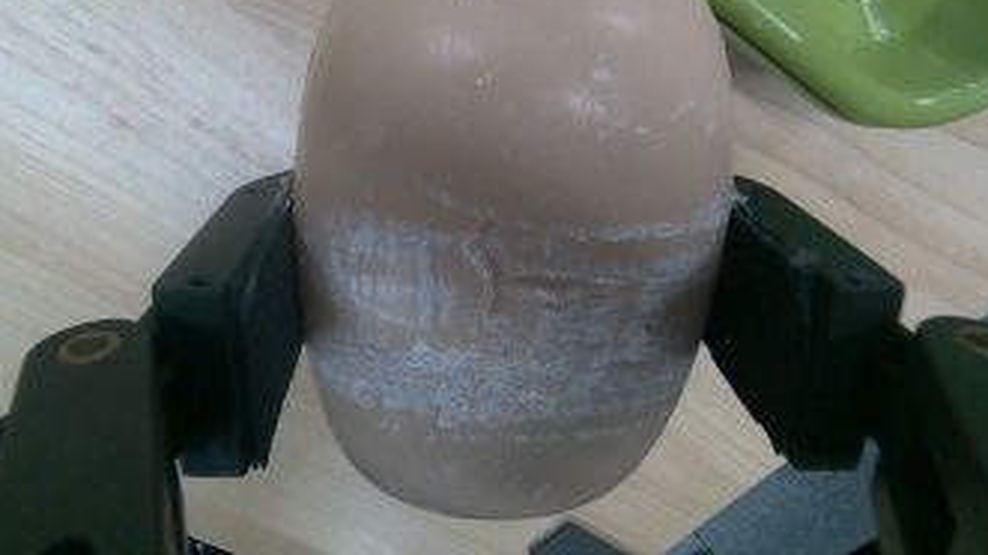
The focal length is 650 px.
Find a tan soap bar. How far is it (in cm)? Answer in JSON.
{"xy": [511, 159], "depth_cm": 6.9}
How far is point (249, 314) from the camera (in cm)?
6.9
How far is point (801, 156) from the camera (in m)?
0.147
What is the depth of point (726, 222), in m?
0.084
